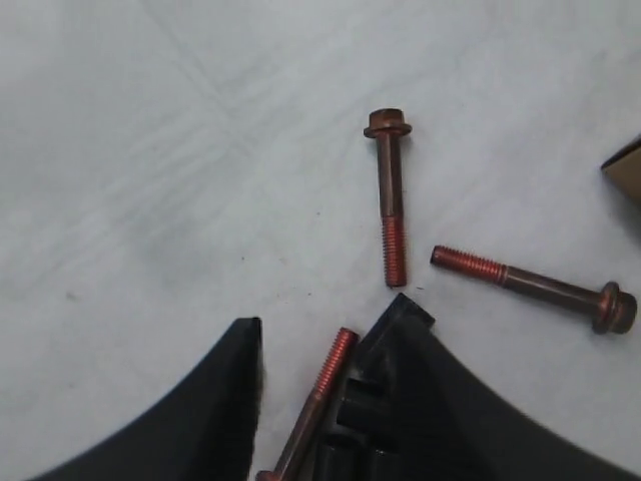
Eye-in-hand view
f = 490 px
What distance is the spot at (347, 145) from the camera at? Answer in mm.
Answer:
228 millimeters
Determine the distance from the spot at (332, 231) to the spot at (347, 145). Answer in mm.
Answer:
41 millimeters
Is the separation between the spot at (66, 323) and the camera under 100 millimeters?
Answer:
No
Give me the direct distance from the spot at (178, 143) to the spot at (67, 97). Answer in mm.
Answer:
67 millimeters
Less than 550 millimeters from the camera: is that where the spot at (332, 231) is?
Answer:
Yes
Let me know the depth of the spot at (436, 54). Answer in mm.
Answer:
227 millimeters
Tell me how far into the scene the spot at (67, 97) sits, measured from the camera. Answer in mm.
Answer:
253 millimeters
